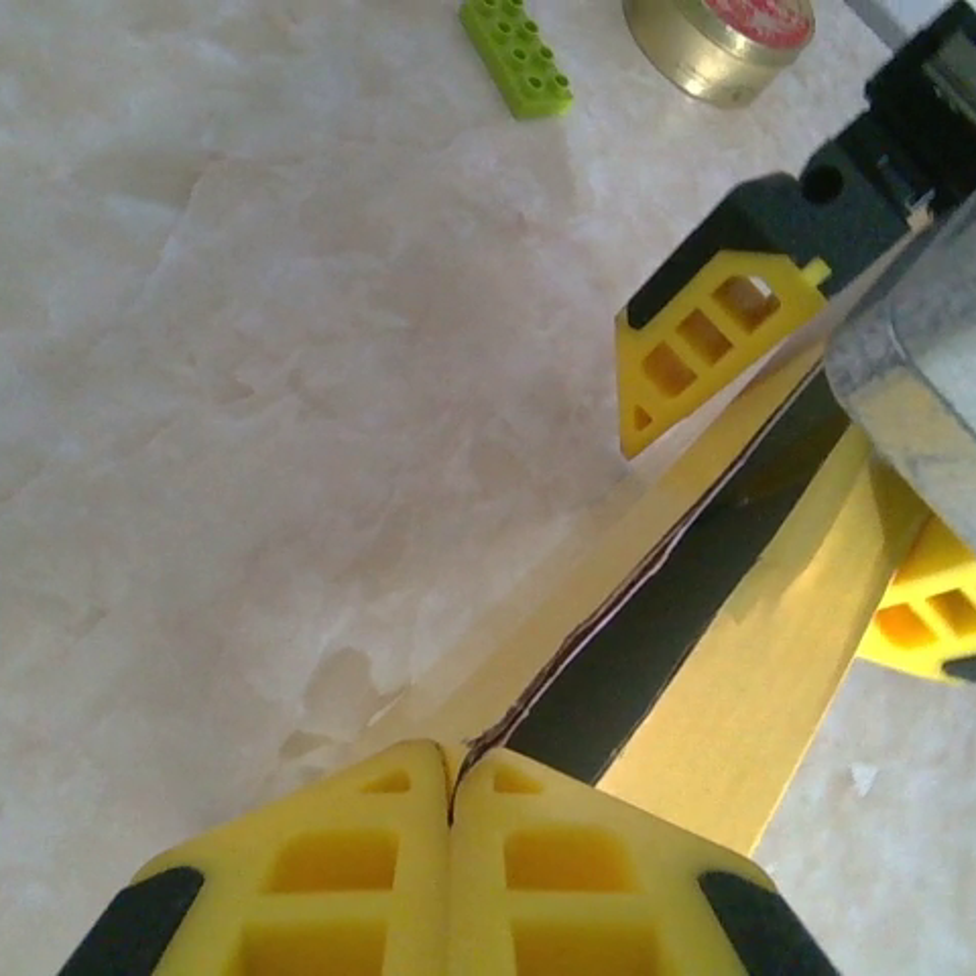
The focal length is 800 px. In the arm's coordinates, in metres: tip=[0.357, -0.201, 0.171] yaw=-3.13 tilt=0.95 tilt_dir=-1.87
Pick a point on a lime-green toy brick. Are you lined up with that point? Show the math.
Lime-green toy brick: at (519, 59)
Spot straight below the gripper: (229, 829)
Gap right in the image ≈ 0.089 m
Gap up in the image ≈ 0.327 m
Image right, in the arm's axes = (cos(yaw), sin(yaw)) = (cos(-3.13), sin(-3.13)) = (-1.000, -0.012)
Image up, in the arm's axes = (-sin(yaw), cos(yaw)) = (0.012, -1.000)
Move = gap right · image right + gap up · image up = 0.089 · (-1.000, -0.012) + 0.327 · (0.012, -1.000) = (-0.085, -0.328) m
New position = tip + move = (0.357, -0.201) + (-0.085, -0.328) = (0.272, -0.529) m
Distance to move = √((-0.085)² + (-0.328)²) = 0.339 m
Lined up (within 0.02 m)? 0.339 ≥ 0.02, so no
